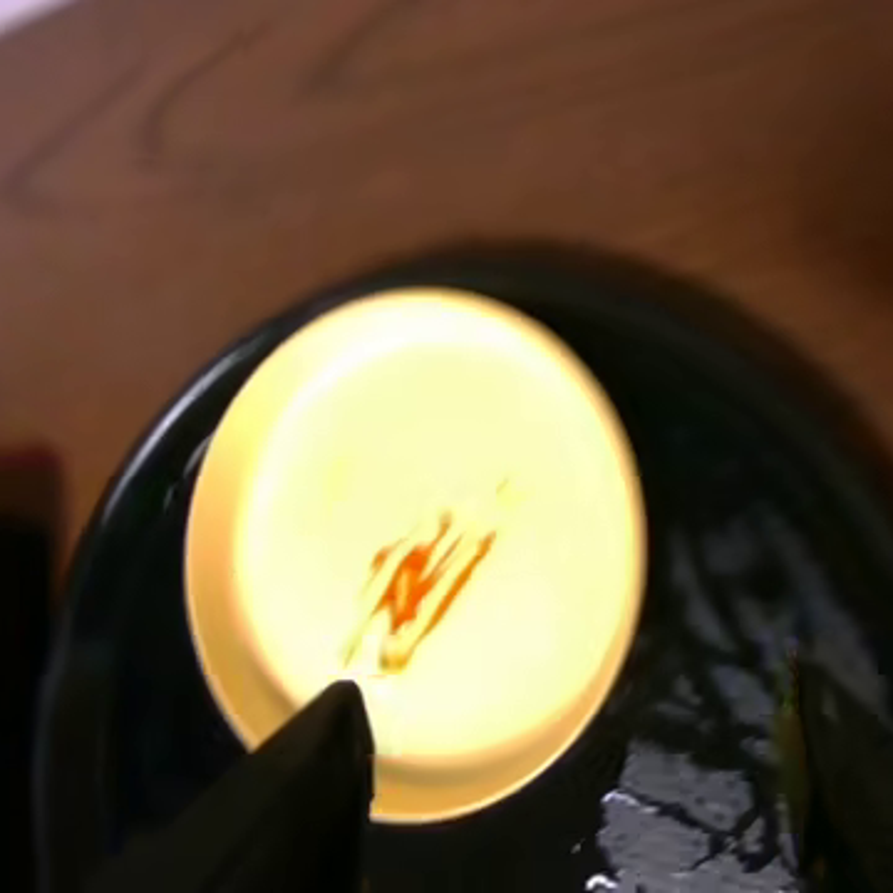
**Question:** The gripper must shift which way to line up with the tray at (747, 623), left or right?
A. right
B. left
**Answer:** A

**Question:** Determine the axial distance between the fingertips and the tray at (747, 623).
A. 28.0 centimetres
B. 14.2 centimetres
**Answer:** B

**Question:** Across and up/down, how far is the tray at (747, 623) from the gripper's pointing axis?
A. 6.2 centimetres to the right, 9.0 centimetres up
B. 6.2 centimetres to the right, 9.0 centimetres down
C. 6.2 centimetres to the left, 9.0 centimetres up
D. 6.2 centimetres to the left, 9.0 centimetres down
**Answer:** B

